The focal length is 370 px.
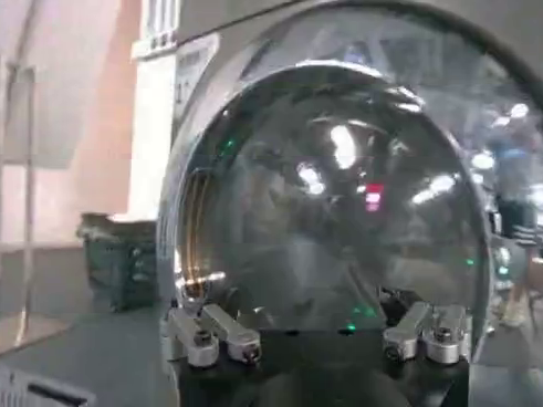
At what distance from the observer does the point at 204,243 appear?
55.7 centimetres

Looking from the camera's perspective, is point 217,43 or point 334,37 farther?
point 217,43

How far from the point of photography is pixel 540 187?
0.28m

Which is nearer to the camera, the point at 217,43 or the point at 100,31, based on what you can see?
the point at 217,43

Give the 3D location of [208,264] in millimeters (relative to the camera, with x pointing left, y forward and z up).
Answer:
(93, 555, -92)

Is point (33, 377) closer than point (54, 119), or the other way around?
point (33, 377)

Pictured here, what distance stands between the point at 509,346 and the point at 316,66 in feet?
1.10

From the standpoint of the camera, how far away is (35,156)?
151.5cm

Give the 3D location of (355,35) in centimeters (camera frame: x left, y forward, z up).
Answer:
(-8.9, 38.5, 17.7)

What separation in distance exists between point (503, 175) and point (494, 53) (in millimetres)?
106

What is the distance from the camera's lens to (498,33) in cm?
31.5

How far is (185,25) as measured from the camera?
61.3 cm

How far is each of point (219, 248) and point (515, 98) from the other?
1.374ft

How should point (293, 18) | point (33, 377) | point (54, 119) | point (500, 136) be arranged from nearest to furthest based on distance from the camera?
point (500, 136)
point (293, 18)
point (33, 377)
point (54, 119)

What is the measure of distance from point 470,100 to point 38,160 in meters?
1.65

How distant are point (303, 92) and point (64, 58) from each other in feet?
4.72

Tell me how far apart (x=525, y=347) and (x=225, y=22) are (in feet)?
1.77

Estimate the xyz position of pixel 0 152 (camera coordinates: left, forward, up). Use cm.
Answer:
(98.9, 139.9, 18.7)

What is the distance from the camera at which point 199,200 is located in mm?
551

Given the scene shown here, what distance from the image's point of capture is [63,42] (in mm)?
1496

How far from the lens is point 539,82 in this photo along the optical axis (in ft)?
0.94

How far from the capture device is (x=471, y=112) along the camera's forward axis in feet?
1.03

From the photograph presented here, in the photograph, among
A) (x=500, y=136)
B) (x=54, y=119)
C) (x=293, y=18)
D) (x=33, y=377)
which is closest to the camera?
(x=500, y=136)
